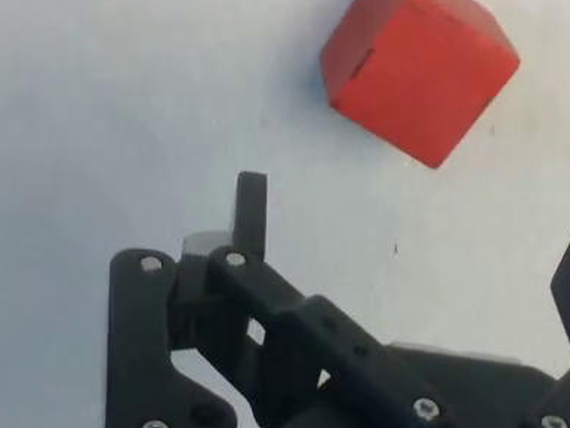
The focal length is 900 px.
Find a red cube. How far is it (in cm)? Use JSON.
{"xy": [418, 59], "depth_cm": 30.7}
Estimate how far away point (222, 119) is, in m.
0.37
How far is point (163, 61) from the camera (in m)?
0.36
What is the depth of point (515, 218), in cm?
40.8
